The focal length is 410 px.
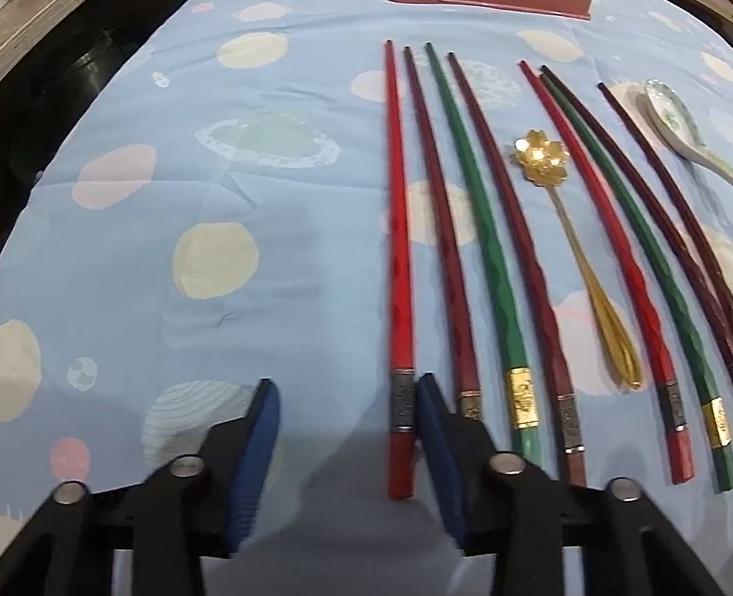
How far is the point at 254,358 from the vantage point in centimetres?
13.2

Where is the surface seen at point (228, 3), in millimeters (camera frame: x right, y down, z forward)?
(-109, -238, 257)

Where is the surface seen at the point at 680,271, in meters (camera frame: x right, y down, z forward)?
(0.147, -0.010, 0.150)

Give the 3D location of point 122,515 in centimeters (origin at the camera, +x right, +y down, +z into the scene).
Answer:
(-4.7, 4.3, 6.2)

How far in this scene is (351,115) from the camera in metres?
0.19

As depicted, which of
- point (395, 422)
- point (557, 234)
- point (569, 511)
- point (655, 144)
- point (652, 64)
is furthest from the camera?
point (652, 64)

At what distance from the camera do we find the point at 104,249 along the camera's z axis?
0.15 m

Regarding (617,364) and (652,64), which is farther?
(652,64)

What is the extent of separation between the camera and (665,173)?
17.3 centimetres

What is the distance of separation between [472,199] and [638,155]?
11.7 cm

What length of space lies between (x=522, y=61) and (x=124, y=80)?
0.26 metres

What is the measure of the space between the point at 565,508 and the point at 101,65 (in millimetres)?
570

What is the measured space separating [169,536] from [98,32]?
0.57 m

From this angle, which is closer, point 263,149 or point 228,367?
point 228,367

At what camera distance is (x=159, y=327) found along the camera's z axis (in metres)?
0.14

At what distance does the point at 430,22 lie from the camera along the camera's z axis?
0.23m

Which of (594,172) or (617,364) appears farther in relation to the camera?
(594,172)

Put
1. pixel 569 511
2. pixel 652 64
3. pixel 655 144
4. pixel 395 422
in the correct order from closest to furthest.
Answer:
pixel 569 511
pixel 395 422
pixel 655 144
pixel 652 64

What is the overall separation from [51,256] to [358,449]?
159mm

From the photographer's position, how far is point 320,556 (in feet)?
0.34

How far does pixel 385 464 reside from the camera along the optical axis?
0.12m

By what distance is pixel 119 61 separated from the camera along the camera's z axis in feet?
1.30

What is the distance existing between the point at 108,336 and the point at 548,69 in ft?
0.90
